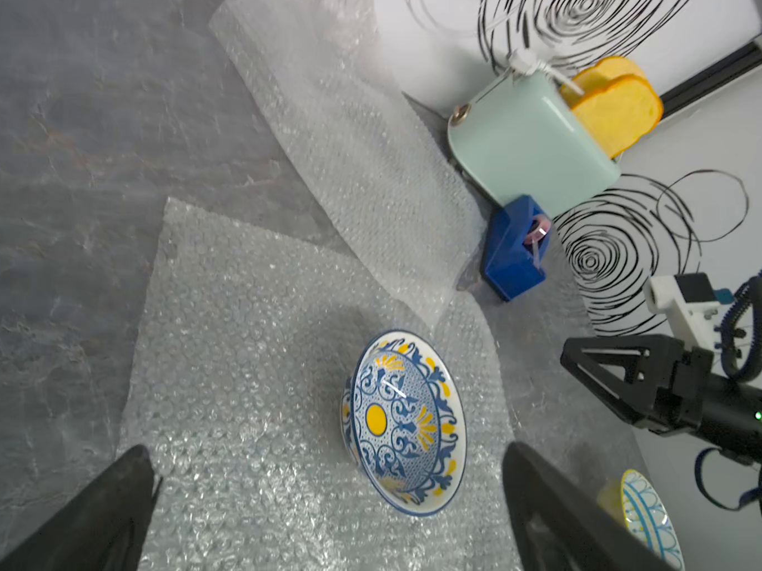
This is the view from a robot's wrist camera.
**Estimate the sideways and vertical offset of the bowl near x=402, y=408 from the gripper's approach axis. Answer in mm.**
The sideways and vertical offset from the gripper's axis to the bowl near x=402, y=408 is 63 mm to the right and 169 mm down.

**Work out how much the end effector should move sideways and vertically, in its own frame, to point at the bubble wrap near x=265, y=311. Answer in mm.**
It's 48 mm to the left and 89 mm down.

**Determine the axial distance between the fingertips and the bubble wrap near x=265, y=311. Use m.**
Close to 0.174 m.

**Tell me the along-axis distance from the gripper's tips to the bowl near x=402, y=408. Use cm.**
Looks like 15.7 cm.

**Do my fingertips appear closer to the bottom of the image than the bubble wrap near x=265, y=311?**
Yes.

